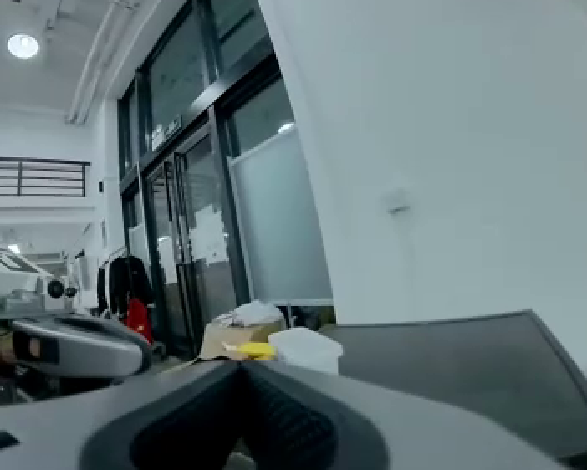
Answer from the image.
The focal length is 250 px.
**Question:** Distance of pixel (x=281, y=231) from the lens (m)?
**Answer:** Around 1.832 m.

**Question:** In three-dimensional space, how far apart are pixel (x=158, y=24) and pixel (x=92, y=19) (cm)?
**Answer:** They're about 107.7 cm apart.

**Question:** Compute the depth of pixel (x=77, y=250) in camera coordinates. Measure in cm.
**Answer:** It's roughly 372.7 cm from the lens.

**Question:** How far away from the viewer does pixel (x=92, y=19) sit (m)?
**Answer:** 2.287 m from the camera.

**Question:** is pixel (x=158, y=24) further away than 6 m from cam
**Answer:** No

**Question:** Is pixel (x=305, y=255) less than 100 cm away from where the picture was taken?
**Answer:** No

